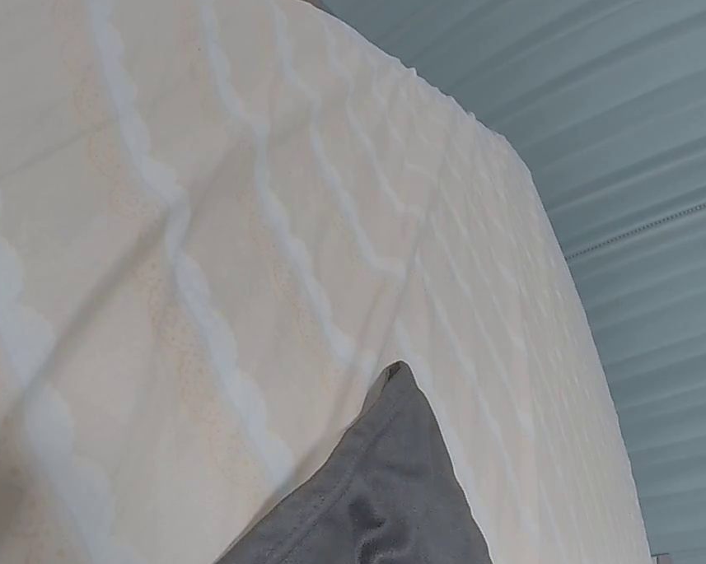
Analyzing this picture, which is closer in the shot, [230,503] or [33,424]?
[33,424]

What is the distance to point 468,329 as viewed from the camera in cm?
38.4

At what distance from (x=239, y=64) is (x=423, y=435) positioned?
0.264 metres

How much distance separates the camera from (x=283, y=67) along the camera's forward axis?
31.8cm

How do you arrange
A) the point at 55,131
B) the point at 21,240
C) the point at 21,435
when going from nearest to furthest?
1. the point at 21,435
2. the point at 21,240
3. the point at 55,131

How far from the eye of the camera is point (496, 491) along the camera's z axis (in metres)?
0.303

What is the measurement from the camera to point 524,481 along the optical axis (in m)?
0.353

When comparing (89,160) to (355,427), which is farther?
(355,427)

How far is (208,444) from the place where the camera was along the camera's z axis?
148mm

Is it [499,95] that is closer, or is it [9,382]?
[9,382]

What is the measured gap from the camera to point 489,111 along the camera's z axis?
1.524 metres

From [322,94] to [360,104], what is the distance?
0.222 ft

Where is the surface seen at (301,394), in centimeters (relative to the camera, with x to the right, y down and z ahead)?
(-2.5, 5.2, 19.6)

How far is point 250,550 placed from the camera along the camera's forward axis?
13.3cm

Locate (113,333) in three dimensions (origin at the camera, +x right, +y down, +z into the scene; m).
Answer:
(-0.084, 0.014, 0.141)

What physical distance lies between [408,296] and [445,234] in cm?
14.1

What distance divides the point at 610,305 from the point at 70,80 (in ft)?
5.079

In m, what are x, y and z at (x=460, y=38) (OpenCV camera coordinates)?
(0.380, -0.922, 1.546)

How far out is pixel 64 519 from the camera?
0.098m

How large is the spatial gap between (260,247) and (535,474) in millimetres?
349

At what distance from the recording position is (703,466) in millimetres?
1192

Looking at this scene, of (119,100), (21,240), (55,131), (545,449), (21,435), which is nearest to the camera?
(21,435)

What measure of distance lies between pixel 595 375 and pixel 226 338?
101.8 cm
